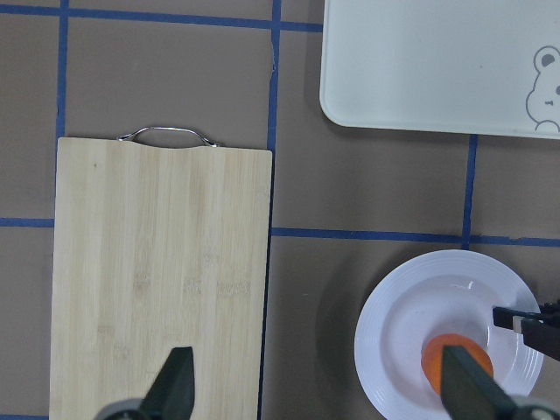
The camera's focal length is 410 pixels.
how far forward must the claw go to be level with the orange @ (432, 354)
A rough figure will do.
0.29 m.
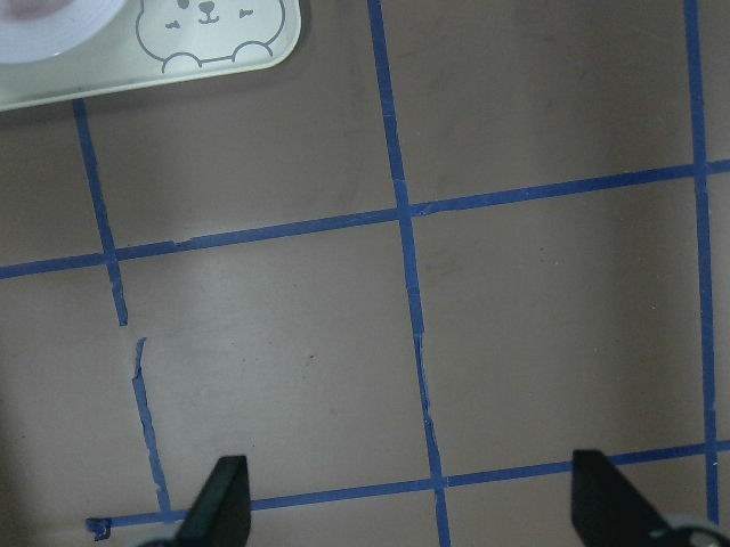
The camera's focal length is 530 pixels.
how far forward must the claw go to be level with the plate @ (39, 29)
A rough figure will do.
0.26 m.
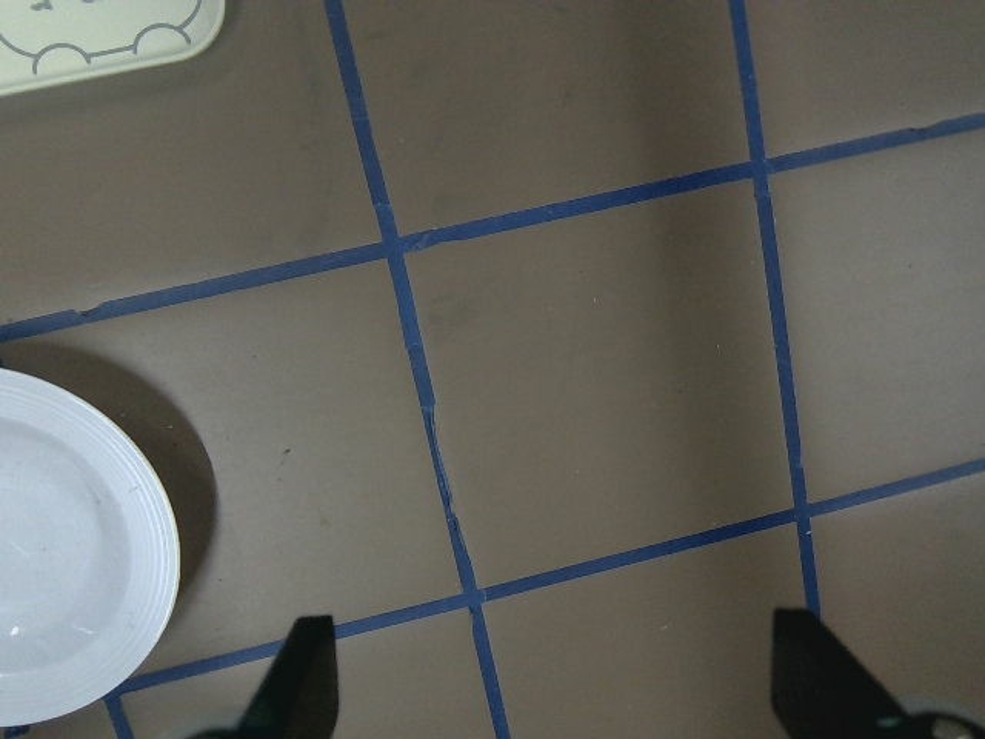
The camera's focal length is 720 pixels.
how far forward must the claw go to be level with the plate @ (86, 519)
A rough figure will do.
0.27 m.
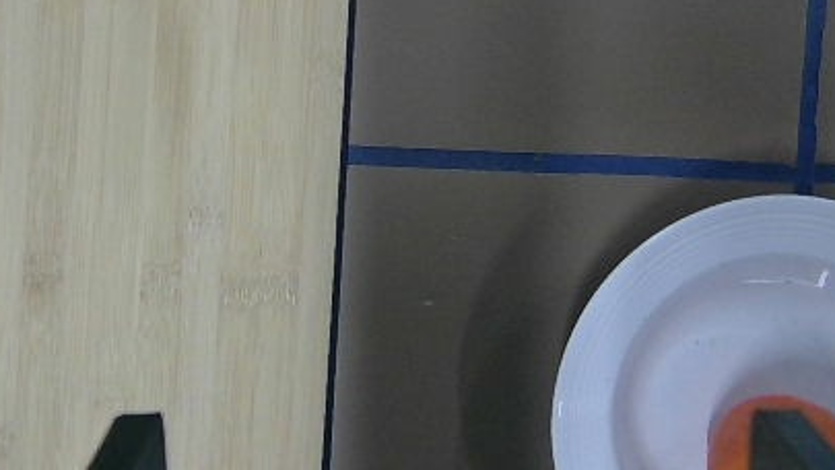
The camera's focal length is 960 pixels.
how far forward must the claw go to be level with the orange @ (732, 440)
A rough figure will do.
0.30 m.
